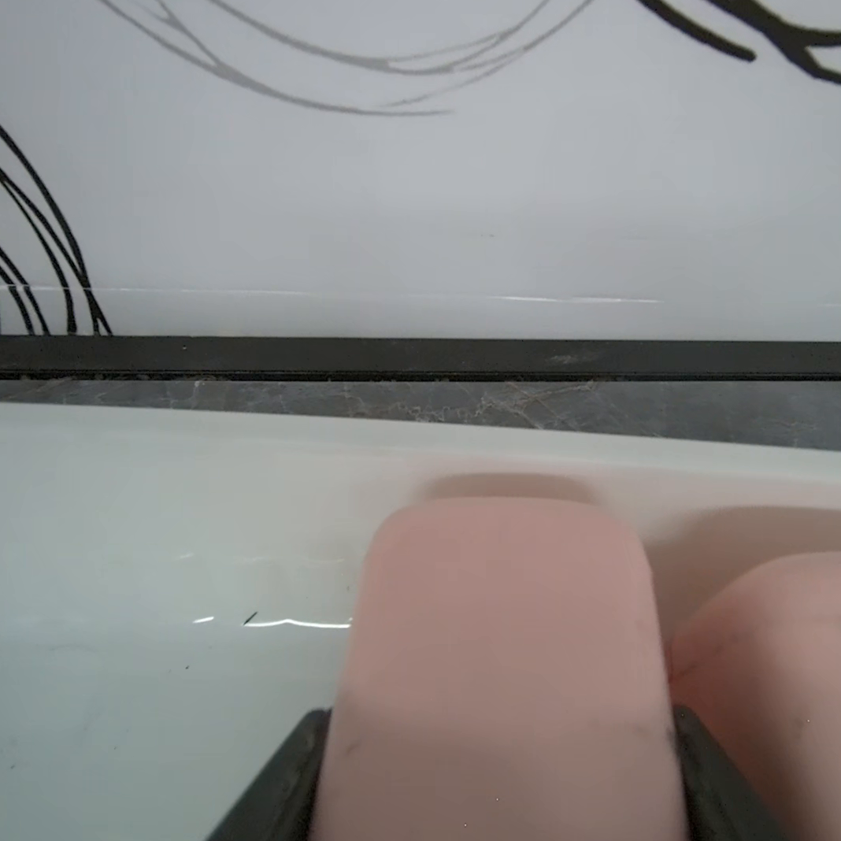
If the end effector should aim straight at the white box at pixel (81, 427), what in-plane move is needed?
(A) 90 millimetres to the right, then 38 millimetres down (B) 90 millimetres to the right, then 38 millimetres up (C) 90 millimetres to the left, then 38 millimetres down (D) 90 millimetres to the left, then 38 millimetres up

(D) 90 millimetres to the left, then 38 millimetres up

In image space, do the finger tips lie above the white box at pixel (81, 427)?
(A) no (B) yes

(A) no

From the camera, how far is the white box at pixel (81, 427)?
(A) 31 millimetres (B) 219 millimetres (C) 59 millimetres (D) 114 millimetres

(D) 114 millimetres

